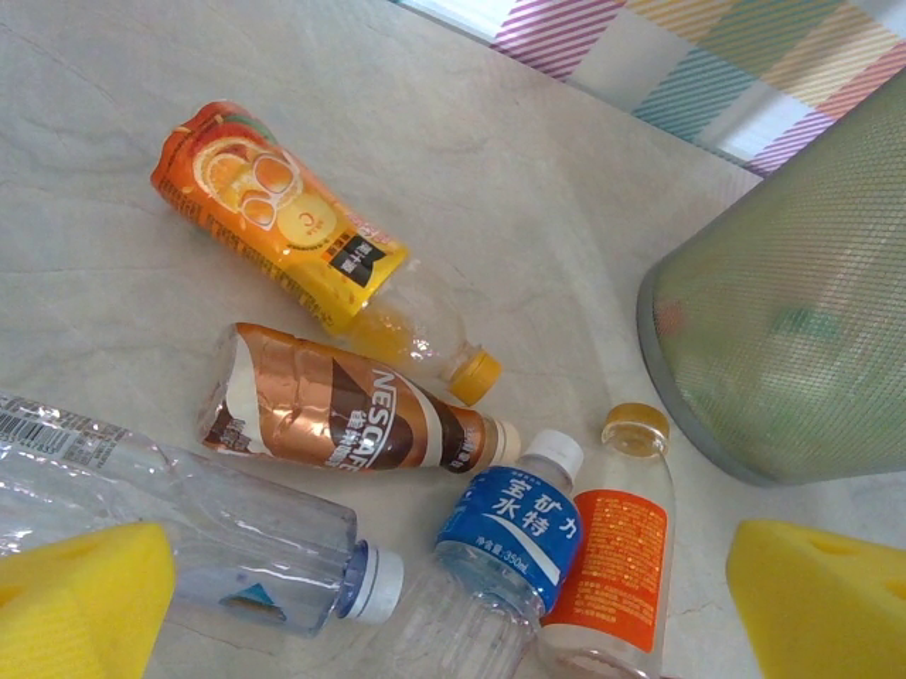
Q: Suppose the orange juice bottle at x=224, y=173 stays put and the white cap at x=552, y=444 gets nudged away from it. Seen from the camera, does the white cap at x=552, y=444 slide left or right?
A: right
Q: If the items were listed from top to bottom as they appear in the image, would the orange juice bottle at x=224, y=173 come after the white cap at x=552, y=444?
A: no
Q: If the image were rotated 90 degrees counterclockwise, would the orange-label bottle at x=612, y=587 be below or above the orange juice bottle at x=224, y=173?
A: above
